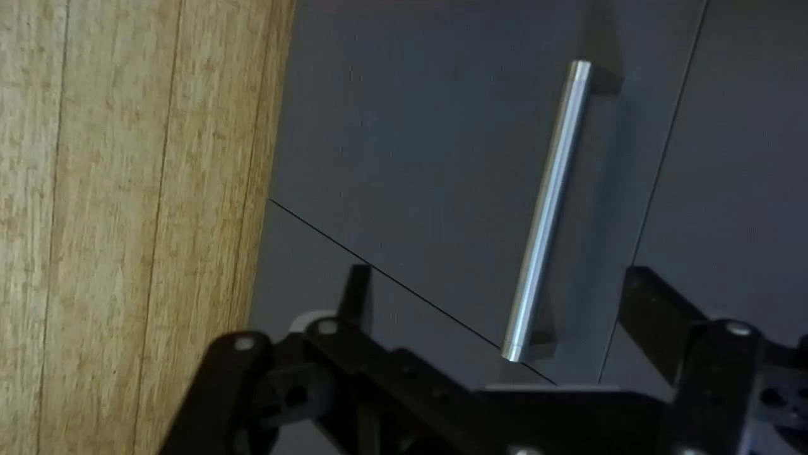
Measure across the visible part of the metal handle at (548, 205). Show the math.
Physical size ≈ 17.2 cm
Opposite edges: (511, 361), (583, 60)
Size in the image = √((583 - 511)² + (361 - 60)²) = 309 px
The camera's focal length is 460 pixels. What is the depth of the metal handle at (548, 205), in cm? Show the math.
Depth = focal length · physical size / size in the image = 460 · 17.2 / 309 = 25.6 cm
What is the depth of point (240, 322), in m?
0.887
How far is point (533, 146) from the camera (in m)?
0.310
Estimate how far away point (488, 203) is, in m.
0.341
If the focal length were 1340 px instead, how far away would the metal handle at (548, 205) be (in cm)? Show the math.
Depth = focal length · physical size / size in the image = 1340 · 17.2 / 309 = 74.6 cm
